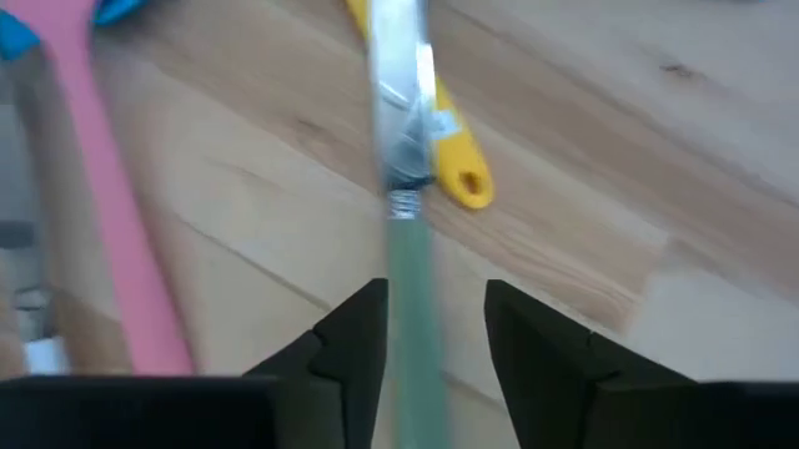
Per the wrist feed, pointing the jaws at the pink spoon handle at pixel (107, 213) needs a move up.
With the gripper as reference, the pink spoon handle at pixel (107, 213) sits to the left.
The gripper is lined up with the pale green handle at pixel (412, 311) once it moves 0.006 meters left and 0.025 meters down.
To line the gripper up with the metal blade at pixel (402, 75), it needs to move 0.010 meters left.
The side offset from the fingertips to the yellow handle at pixel (456, 168) works out to 0.009 meters right.
